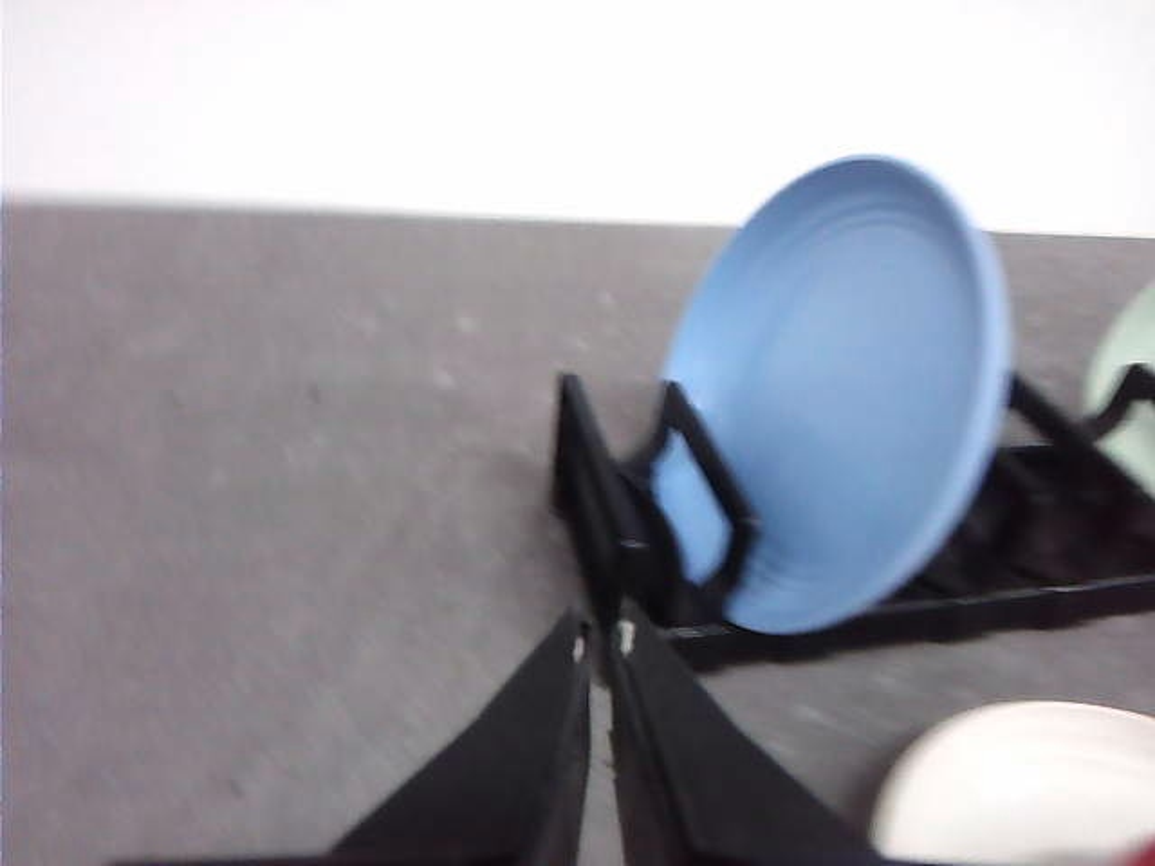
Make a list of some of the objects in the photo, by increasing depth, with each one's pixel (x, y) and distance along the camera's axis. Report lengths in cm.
1. white plate: [1054, 783], 30.5 cm
2. blue plate: [845, 354], 35.7 cm
3. black dish rack: [1054, 534], 41.6 cm

